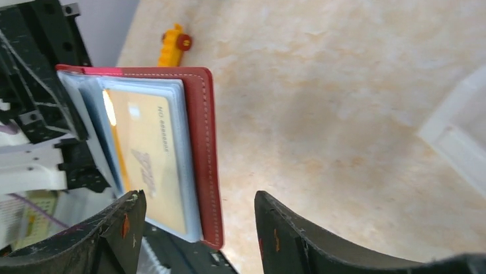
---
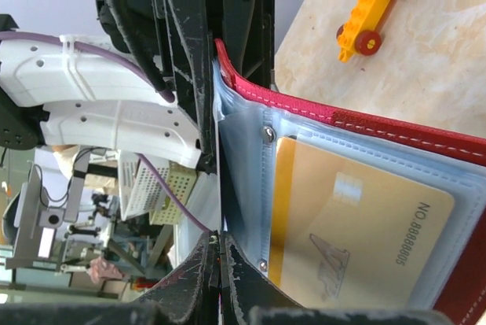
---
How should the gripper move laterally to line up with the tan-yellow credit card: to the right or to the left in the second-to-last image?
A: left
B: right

A

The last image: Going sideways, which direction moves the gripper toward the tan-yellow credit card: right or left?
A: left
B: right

B

